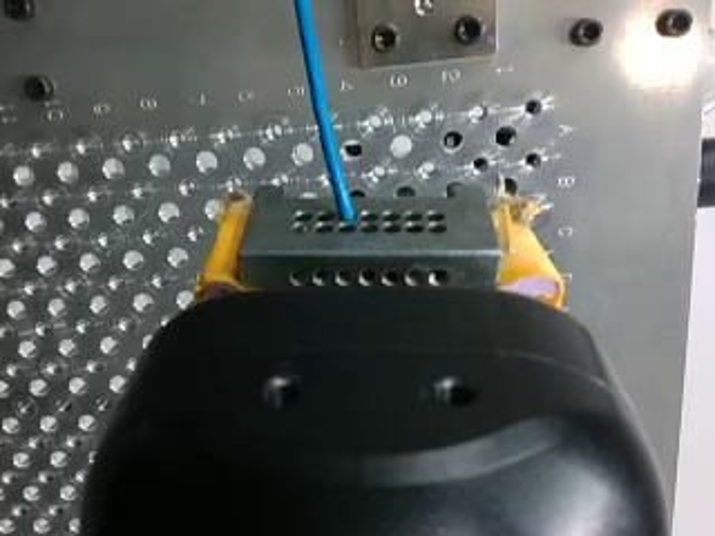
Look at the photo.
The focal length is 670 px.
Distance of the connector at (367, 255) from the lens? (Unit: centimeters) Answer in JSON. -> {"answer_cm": 12}
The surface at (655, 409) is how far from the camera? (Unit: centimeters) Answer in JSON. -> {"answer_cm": 30}
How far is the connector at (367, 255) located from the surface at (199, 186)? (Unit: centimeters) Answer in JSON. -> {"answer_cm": 18}
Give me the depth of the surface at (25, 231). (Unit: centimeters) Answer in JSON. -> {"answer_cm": 29}
